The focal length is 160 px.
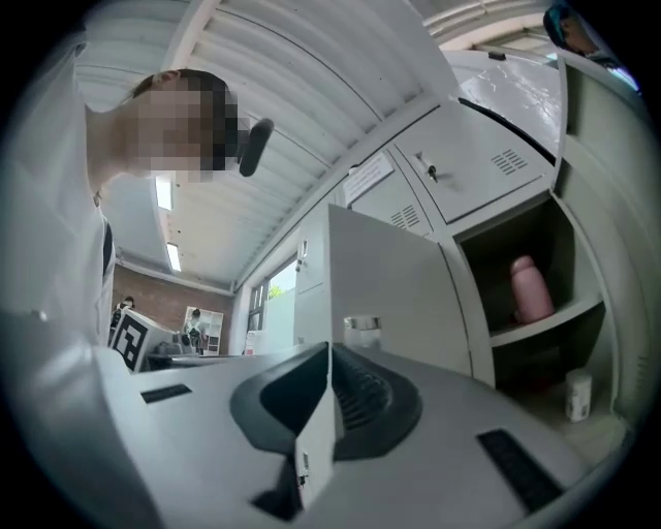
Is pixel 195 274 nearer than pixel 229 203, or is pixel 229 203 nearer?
pixel 229 203

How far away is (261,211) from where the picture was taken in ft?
6.826

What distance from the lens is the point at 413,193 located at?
37.0 cm

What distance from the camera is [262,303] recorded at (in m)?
3.123

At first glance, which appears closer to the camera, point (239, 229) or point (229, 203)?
point (229, 203)

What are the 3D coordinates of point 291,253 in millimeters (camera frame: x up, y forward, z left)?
(176, 2562, 677)

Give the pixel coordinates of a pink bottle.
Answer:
(531, 288)

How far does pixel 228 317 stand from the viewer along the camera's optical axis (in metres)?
3.781

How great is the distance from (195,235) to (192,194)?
0.992m

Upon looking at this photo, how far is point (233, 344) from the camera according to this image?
3.144m

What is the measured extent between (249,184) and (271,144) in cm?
59.9

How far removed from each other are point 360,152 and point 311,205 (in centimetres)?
83.5

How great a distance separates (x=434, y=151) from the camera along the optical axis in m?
0.342

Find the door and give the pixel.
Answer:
(391,300)

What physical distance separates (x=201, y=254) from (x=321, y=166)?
312.1cm

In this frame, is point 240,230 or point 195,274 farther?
point 195,274

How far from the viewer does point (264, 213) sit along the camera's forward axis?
212.2 centimetres

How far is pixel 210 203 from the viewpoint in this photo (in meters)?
1.800

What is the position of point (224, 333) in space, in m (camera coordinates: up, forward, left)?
(-1.881, 3.545, 2.922)
